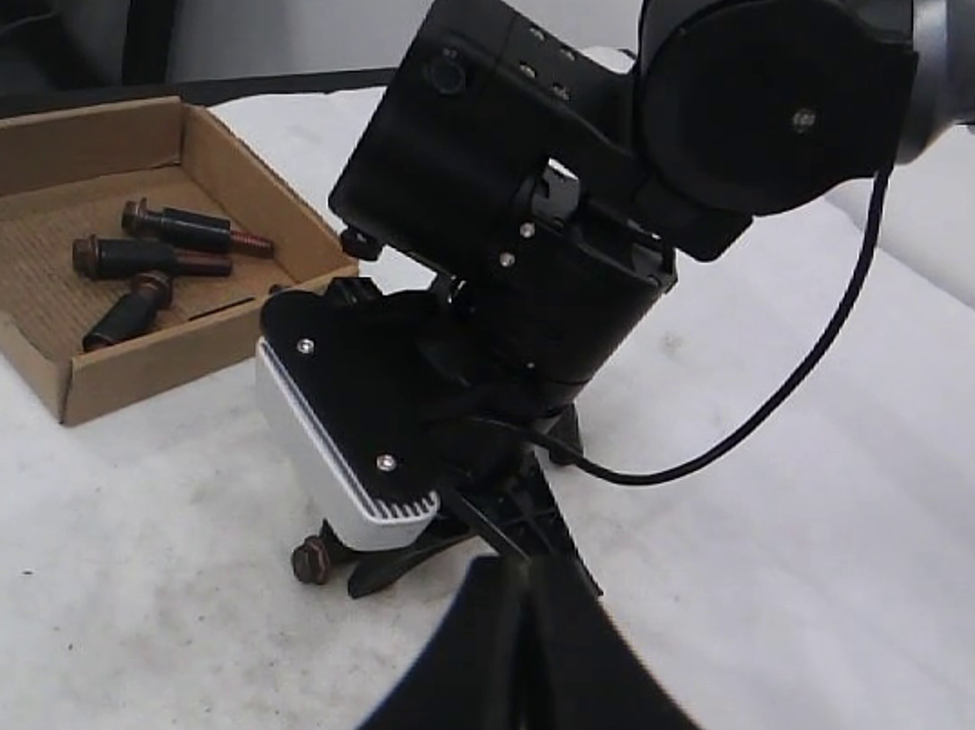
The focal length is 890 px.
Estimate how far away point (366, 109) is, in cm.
64.8
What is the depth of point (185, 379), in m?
0.412
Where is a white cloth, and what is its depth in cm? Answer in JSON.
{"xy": [854, 598], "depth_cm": 47.5}
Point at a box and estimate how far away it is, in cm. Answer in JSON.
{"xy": [20, 185], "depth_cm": 45.6}
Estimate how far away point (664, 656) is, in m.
0.404
